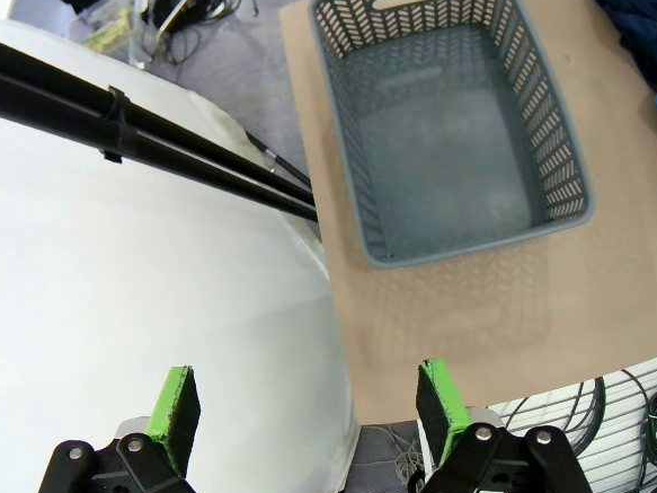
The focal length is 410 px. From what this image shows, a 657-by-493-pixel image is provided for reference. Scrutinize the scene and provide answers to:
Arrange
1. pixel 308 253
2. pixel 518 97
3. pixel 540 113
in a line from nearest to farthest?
pixel 540 113 → pixel 518 97 → pixel 308 253

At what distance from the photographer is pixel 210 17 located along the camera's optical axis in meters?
1.619

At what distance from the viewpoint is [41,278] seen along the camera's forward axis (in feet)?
1.415

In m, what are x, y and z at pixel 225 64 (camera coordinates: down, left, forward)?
(-0.770, 0.433, 1.581)

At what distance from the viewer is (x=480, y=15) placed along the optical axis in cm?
43.9

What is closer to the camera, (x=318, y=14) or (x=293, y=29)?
(x=318, y=14)

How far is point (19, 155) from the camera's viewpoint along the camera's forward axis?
0.494m

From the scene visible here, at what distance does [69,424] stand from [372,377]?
0.376 metres

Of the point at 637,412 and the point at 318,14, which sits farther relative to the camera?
the point at 637,412

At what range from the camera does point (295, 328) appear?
98.4 centimetres

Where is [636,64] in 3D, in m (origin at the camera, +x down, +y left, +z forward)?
(-0.255, -0.424, 0.409)

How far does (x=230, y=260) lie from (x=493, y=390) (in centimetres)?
64.1

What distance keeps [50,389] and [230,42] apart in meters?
1.601

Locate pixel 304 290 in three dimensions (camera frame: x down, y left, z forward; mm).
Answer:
(123, 67, 1143)

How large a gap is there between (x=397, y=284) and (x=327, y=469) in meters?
0.832

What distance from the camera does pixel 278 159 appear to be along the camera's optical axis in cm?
147.4

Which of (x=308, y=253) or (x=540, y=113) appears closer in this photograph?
(x=540, y=113)

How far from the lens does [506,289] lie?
1.478ft

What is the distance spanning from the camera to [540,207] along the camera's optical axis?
437 mm

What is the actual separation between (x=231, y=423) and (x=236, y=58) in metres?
1.452

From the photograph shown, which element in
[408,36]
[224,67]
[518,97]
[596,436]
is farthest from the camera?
[224,67]

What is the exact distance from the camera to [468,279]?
463mm

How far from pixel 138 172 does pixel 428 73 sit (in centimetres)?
62.7
